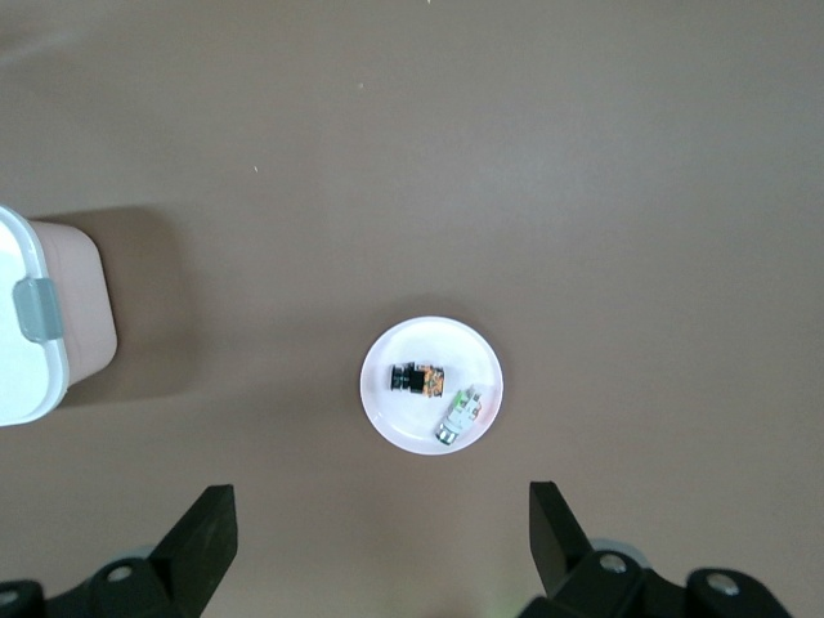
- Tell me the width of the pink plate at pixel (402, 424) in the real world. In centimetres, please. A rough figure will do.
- 19 centimetres.
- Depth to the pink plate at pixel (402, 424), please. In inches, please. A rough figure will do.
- 26 inches.
